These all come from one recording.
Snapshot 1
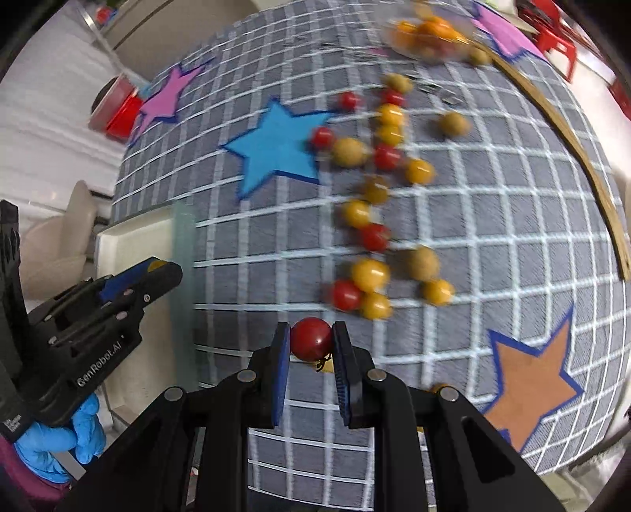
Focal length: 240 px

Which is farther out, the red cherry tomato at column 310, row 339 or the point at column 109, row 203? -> The point at column 109, row 203
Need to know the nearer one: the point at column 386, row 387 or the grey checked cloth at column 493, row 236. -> The point at column 386, row 387
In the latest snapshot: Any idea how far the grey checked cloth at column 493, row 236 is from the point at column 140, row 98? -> Around 180.0 cm
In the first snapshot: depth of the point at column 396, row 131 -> Around 16.3 cm
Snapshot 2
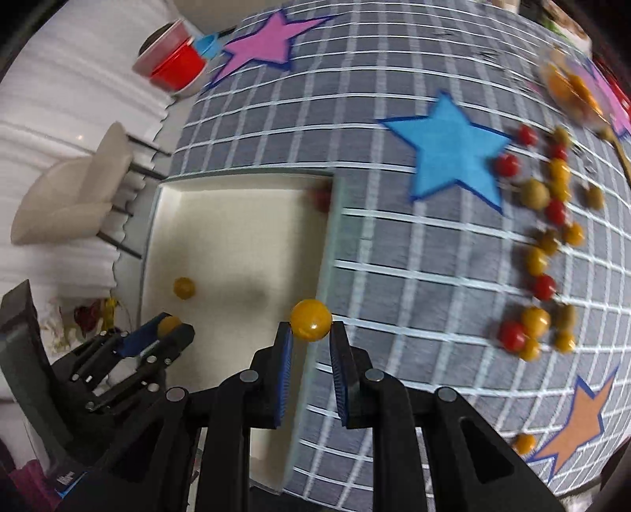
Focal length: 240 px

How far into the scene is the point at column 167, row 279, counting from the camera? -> Around 24.8 cm
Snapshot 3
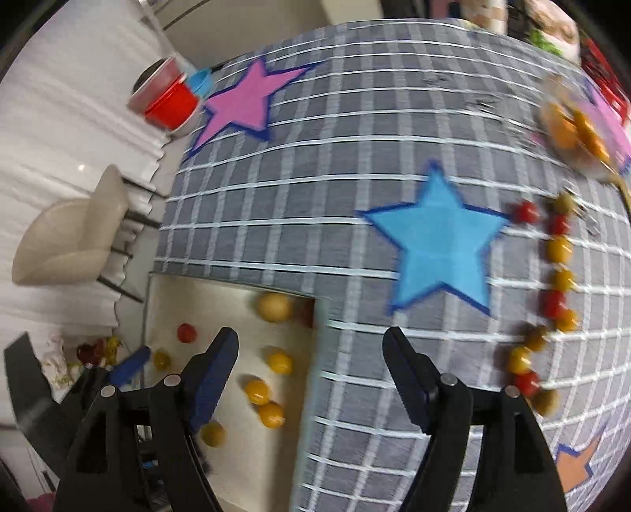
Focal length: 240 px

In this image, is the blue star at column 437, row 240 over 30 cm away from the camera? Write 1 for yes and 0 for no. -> 0
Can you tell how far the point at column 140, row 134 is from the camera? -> Around 107.3 cm
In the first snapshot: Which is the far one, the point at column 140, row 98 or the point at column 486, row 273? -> The point at column 140, row 98
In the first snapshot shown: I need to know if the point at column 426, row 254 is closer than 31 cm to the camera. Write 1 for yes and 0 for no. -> 1
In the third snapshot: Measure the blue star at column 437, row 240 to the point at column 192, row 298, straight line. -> Around 24.2 cm
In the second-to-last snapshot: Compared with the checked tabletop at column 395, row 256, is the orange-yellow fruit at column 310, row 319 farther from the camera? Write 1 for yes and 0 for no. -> 0
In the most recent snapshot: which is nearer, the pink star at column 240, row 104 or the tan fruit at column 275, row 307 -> The tan fruit
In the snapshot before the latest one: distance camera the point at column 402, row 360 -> Around 16.5 cm
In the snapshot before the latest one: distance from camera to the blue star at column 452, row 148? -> Around 16.1 cm
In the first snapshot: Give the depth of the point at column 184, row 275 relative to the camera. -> Around 21.5 cm
